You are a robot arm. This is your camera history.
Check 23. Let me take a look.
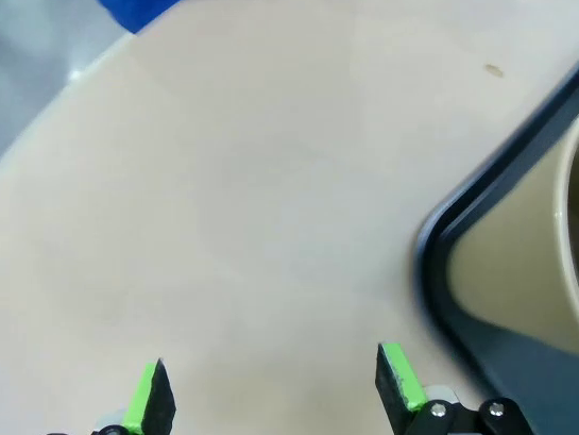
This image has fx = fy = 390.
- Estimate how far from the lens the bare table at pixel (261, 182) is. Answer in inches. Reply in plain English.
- The bare table at pixel (261, 182) sits 10.4 inches from the camera.
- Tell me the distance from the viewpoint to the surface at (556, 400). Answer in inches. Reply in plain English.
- The surface at (556, 400) lies at roughly 7.9 inches from the camera.
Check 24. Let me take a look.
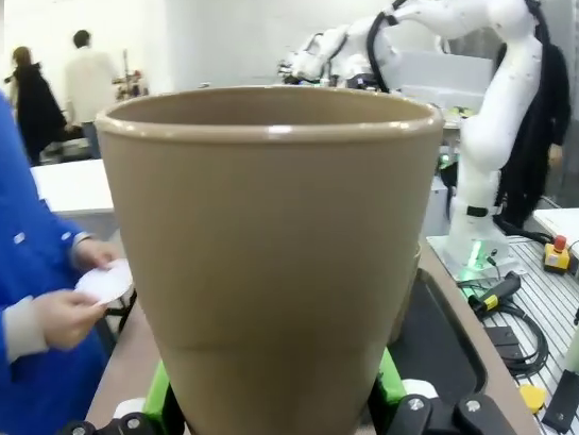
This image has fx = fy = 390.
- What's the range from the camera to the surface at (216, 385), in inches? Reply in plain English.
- The distance between the camera and the surface at (216, 385) comes out to 3.3 inches.
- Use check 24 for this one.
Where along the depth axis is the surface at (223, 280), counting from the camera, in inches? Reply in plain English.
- The surface at (223, 280) sits 2.7 inches from the camera.
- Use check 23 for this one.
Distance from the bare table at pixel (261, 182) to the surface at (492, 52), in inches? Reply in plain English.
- A straight line from the surface at (492, 52) to the bare table at pixel (261, 182) would be 8.5 inches long.
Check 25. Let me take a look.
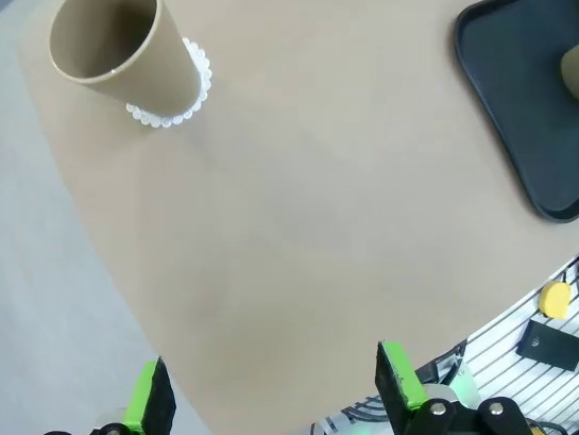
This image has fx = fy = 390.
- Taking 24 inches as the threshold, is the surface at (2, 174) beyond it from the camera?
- Yes.
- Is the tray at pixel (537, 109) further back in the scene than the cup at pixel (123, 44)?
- Yes.
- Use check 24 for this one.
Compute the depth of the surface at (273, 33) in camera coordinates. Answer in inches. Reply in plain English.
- The estimated depth of the surface at (273, 33) from the camera is 170.7 inches.
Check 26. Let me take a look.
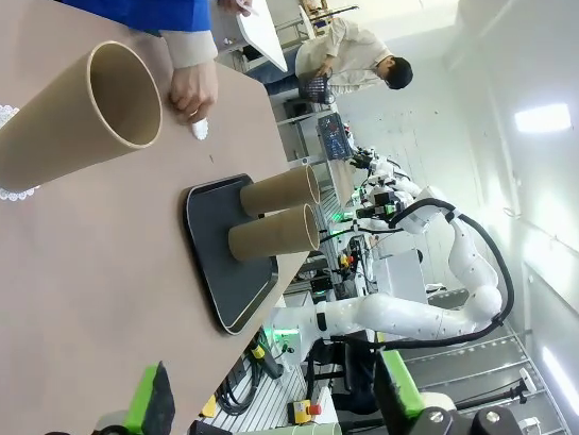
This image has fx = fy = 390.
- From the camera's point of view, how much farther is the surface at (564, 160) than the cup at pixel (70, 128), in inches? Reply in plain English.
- The camera's distance to the surface at (564, 160) is greater than its distance to the cup at pixel (70, 128) by 84.7 inches.
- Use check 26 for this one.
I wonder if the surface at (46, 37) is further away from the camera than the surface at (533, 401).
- No.
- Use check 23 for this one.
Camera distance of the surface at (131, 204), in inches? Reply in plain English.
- Looking through the camera, the surface at (131, 204) is about 10.9 inches away.
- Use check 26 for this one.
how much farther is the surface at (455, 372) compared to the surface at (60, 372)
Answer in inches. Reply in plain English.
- From the viewpoint, the surface at (455, 372) is farther than the surface at (60, 372) by approximately 130.9 inches.
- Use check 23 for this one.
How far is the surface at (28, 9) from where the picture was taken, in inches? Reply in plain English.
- The surface at (28, 9) appears at a camera distance of 60.3 inches.
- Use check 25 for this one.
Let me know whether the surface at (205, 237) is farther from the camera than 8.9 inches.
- Yes.
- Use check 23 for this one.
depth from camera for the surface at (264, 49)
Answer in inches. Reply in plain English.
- The distance between the lens and the surface at (264, 49) is 11.4 inches.
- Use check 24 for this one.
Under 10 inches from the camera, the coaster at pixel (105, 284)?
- No.
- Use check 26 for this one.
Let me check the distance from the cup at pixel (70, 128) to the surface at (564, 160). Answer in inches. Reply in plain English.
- The 3D distance between the cup at pixel (70, 128) and the surface at (564, 160) comes to 123.1 inches.
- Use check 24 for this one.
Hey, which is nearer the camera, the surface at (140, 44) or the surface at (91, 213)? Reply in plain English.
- Of the surface at (91, 213) and the surface at (140, 44), the one nearer the lens is the surface at (91, 213).
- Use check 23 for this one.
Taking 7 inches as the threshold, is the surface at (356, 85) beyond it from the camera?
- Yes.
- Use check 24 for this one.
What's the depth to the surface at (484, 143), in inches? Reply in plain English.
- As far as I can tell, the surface at (484, 143) is 31.2 inches from the camera.
